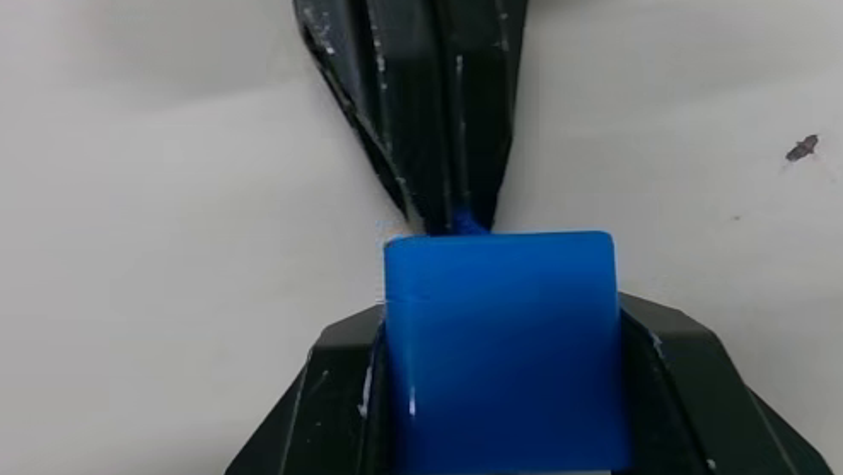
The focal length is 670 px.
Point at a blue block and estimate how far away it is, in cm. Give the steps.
Position in the image: (500, 322)
Endpoints: (501, 235), (510, 472)
Apparent size = sqrt((510 - 501)**2 + (472 - 235)**2) = 237 px
Actual size ~ 2.8 cm
Depth = focal length * actual size / apparent size = 670 * 2.8 / 237 = 7.9 cm
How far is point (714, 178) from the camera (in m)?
0.114
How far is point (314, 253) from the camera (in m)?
0.108
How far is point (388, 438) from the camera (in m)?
0.076
